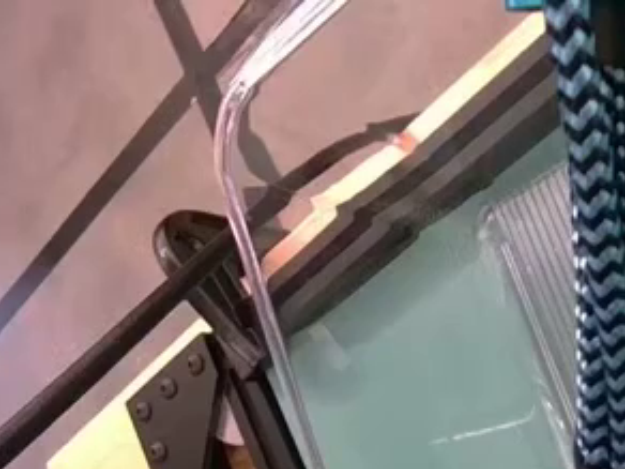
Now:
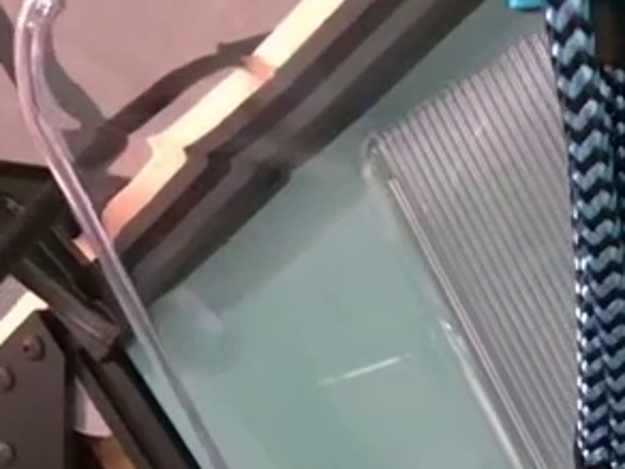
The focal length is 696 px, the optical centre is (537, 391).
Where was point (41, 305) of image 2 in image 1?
[207, 328]
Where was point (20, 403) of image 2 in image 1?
[177, 409]
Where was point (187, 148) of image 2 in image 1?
[338, 206]
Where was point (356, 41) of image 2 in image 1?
[485, 124]
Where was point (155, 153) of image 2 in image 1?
[314, 209]
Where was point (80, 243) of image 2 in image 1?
[243, 280]
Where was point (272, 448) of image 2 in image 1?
out of view
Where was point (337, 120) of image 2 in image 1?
[463, 190]
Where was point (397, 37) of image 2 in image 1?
[520, 122]
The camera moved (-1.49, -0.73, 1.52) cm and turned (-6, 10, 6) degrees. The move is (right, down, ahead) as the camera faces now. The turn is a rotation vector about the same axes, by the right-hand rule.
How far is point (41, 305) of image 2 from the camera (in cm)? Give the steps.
In image 1: (207, 328)
Lens distortion: too large to triangulate
Depth by eye ≈ 25.8 cm
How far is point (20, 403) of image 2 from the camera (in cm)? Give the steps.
In image 1: (177, 409)
Lens distortion: too large to triangulate
Depth by eye ≈ 25.8 cm
